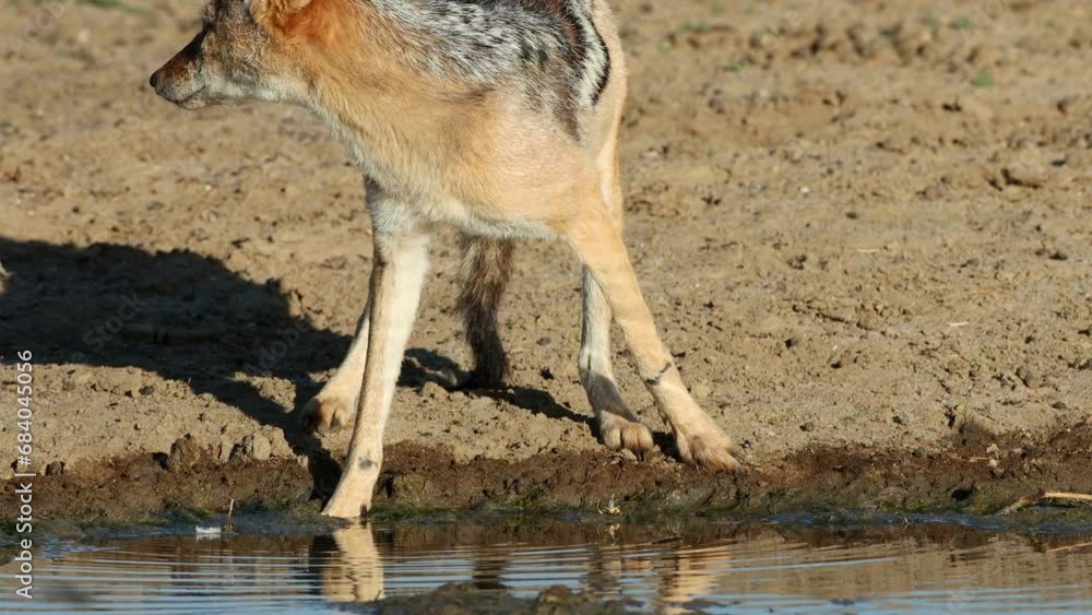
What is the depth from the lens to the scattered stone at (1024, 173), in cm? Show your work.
Opposite edges: (1001, 169), (1046, 169)
Real size across the line of sight: about 27.7 cm
Size in the image = 1046 - 1001 = 45 px
Focal length: about 3460 px
Distance = focal length * real size / size in the image = 3460 * 27.7 / 45 = 2129.8 cm
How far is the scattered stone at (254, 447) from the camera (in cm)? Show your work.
Opposite edges: (231, 450), (272, 450)
Real size across the line of sight: about 17.6 cm
Size in the image = 272 - 231 = 41 px
Distance = focal length * real size / size in the image = 3460 * 17.6 / 41 = 1485.3 cm
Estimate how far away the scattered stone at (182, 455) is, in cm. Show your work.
Opposite edges: (185, 434), (185, 471)
Real size across the line of sight: about 16.2 cm
Size in the image = 471 - 434 = 37 px
Distance = focal length * real size / size in the image = 3460 * 16.2 / 37 = 1514.9 cm
